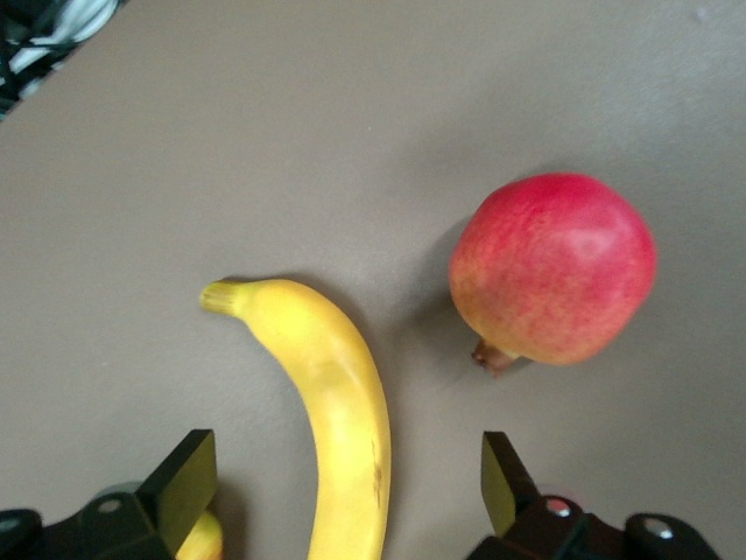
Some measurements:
to point at the banana @ (332,408) how must the gripper move in left right and up down
In inches, please. Reply in plain English. -> Go 0.4 inches left and 0.1 inches up.
Forward distance along the gripper's pointing direction, fingertips to the banana @ (332,408), in inches? Reply in plain English. -> Close to 1.6 inches.
